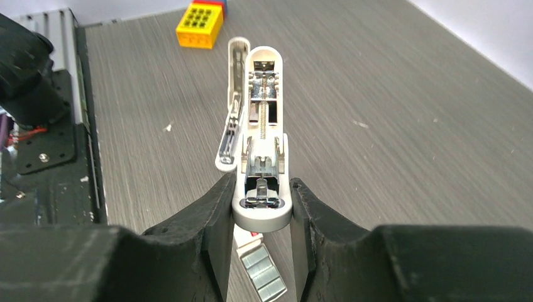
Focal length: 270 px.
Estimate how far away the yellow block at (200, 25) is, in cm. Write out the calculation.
Physical span ≈ 8.0 cm
Endpoints: (178, 23), (221, 27)
Span in the image = sqrt((221 - 178)^2 + (27 - 23)^2) = 43 px
Depth = focal length * physical span / span in the image = 270 * 8.0 / 43 = 50.2 cm
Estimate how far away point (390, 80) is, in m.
0.479
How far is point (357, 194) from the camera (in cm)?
35.4
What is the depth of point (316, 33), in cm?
55.3
